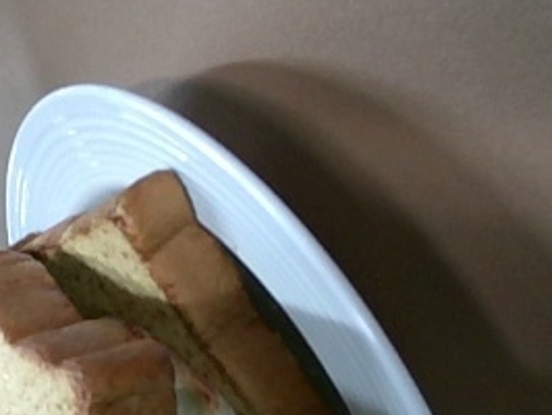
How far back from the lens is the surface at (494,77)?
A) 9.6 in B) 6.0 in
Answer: B
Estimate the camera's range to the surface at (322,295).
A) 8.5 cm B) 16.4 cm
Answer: B
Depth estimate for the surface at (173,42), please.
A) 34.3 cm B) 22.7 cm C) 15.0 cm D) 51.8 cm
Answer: B
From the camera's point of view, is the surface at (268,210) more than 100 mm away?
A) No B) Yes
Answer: B
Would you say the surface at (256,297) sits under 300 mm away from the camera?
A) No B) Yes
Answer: B
